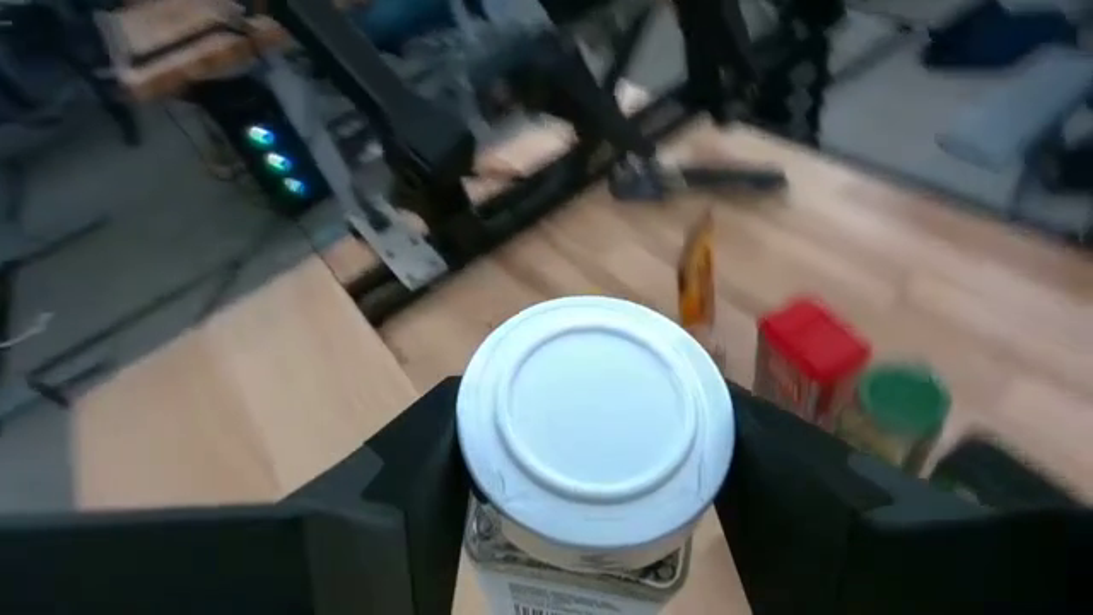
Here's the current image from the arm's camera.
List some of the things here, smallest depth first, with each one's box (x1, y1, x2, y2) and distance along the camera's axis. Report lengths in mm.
- spice jar with green lid: [837, 364, 951, 473], 290 mm
- spice container with red lid: [753, 297, 871, 430], 351 mm
- orange packet: [676, 208, 724, 371], 428 mm
- black object: [126, 22, 249, 68], 1611 mm
- black object: [922, 0, 1078, 70], 2009 mm
- black object: [186, 73, 330, 217], 2021 mm

